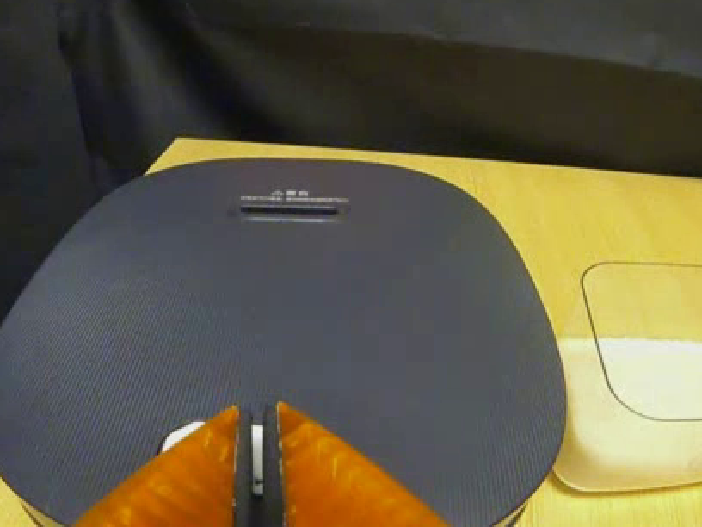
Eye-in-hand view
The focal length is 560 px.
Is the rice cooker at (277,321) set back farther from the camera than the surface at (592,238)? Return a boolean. False
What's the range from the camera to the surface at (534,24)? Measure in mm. 580 millimetres.
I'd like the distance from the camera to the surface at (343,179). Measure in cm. 25.8 centimetres.
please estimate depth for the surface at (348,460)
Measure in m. 0.124 metres.
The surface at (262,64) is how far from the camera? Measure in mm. 669 millimetres.
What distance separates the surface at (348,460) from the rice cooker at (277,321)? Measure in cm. 7.2 centimetres.
